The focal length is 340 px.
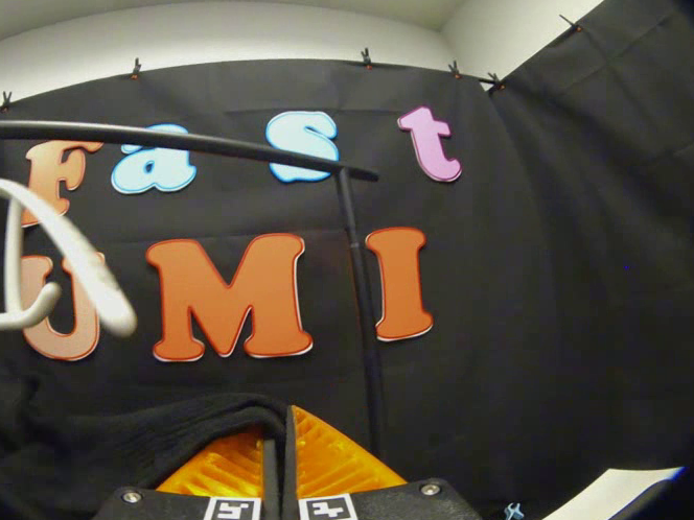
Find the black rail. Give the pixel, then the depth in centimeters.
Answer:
[126, 136], 21.1 centimeters

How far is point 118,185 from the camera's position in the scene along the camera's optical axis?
69.6 centimetres

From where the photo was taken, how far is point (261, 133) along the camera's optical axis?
847 millimetres

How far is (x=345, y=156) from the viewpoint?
2.912 ft

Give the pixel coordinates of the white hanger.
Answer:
(9, 257)

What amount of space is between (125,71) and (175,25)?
2.722 ft

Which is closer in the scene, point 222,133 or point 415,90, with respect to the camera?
point 222,133

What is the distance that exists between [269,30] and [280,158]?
176.8cm

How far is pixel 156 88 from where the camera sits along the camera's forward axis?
0.809 meters

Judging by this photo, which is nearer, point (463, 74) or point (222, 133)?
point (222, 133)

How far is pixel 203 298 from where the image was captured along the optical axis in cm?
65.4

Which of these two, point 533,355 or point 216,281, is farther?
point 533,355

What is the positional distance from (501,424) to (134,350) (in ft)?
3.293

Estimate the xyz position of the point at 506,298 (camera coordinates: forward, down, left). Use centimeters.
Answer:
(90.0, 12.7, -47.4)

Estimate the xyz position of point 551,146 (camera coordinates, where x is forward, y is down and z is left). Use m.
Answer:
(1.017, -0.454, -0.796)

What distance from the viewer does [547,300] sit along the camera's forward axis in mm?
945

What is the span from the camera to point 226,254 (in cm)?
69.7

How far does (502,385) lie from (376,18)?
2.590 meters

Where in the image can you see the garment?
(105, 450)

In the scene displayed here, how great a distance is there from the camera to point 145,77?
812 millimetres
